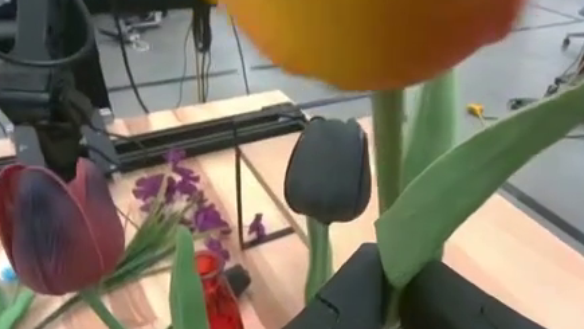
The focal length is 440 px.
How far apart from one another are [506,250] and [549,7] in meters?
5.262

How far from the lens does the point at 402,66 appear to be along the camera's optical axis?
0.229 ft

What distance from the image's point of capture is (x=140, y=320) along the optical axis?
46.8cm

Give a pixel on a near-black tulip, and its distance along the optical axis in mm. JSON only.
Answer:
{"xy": [329, 169], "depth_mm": 179}

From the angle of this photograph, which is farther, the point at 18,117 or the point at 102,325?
the point at 18,117

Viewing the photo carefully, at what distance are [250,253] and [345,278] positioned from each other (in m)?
0.480

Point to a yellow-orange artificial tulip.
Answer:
[372,0]

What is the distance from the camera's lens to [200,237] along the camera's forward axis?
22.37 inches

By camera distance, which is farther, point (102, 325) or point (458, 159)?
point (102, 325)

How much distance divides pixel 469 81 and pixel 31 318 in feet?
10.336

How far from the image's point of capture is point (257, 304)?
19.04 inches

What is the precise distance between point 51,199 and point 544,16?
5.447 metres

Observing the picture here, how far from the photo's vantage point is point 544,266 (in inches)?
20.03

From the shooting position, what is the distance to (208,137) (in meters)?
0.751

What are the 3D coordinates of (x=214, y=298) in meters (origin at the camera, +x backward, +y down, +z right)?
(-0.400, 0.122, -0.069)

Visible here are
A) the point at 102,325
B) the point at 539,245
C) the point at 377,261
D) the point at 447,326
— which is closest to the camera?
the point at 447,326

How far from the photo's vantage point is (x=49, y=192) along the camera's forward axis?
0.493ft

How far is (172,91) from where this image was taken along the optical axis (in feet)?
8.974

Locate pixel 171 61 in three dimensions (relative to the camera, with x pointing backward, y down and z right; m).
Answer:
(-3.136, -0.703, -0.810)
